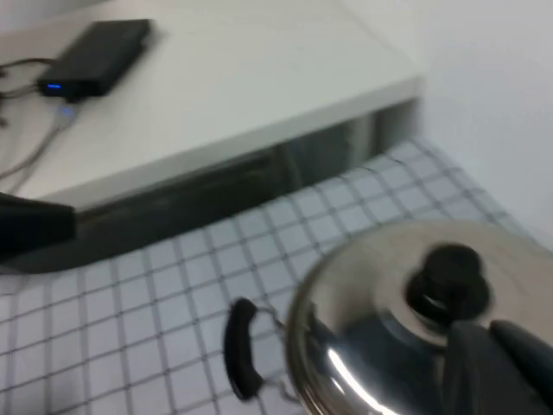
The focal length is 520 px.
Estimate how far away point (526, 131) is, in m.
0.577
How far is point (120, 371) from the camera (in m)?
0.570
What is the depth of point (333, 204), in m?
0.715
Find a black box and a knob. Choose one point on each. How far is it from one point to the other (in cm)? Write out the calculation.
Black box: at (94, 59), depth ≈ 83.6 cm
Knob: at (448, 280), depth ≈ 32.8 cm
Gap in the image plane ≈ 49.0 cm
Depth gap = 83.6 - 32.8 = 50.8 cm
Straight-line distance = sqrt(gap in the image plane^2 + depth gap^2) = sqrt(49.0^2 + 50.8^2) = 70.6 cm
